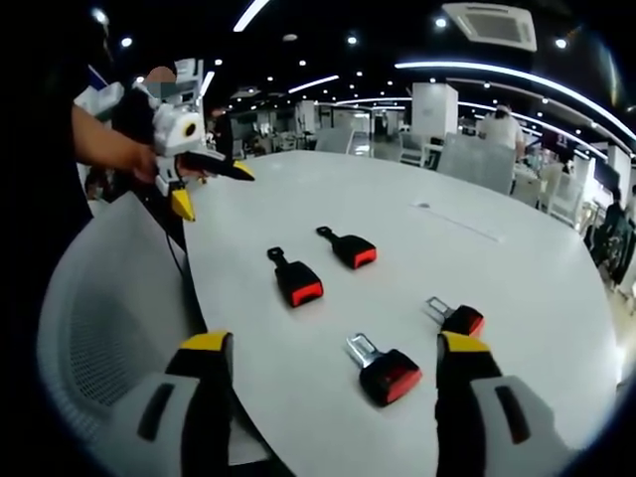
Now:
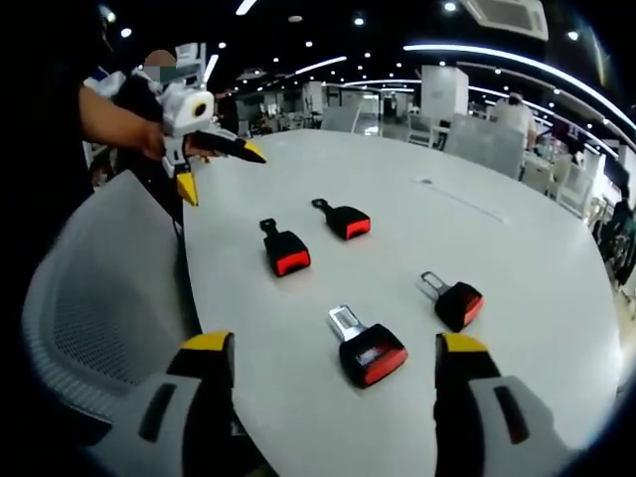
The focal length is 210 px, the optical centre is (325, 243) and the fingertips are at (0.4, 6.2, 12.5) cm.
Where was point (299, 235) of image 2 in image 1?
[310, 265]
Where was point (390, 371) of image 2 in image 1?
[407, 390]
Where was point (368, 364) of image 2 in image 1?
[388, 386]
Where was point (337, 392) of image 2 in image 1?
[356, 412]
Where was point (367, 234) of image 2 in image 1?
[373, 262]
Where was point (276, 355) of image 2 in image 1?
[299, 382]
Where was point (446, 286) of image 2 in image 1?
[451, 310]
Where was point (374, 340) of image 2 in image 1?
[391, 364]
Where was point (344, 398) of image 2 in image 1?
[365, 417]
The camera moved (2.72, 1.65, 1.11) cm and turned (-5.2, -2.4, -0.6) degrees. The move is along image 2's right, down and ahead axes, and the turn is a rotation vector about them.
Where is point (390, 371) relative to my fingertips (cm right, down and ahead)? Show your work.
In image 1: (407, 390)
Lens distortion: too large to triangulate
Depth: about 15.1 cm
Right of the camera: about 5.6 cm
Down from the camera: about 11.1 cm
Offset = (right, down, depth) - fingertips = (5.6, 11.1, 15.1) - (0.4, 6.2, 12.5) = (5.2, 4.9, 2.6) cm
Between the fingers? no
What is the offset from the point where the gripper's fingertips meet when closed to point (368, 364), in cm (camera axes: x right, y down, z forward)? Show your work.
In image 1: (388, 386)
Lens distortion: too large to triangulate
Depth: about 14.9 cm
Right of the camera: about 3.6 cm
Down from the camera: about 10.0 cm
Offset = (right, down, depth) - fingertips = (3.6, 10.0, 14.9) - (0.4, 6.2, 12.5) = (3.2, 3.8, 2.4) cm
Between the fingers? no
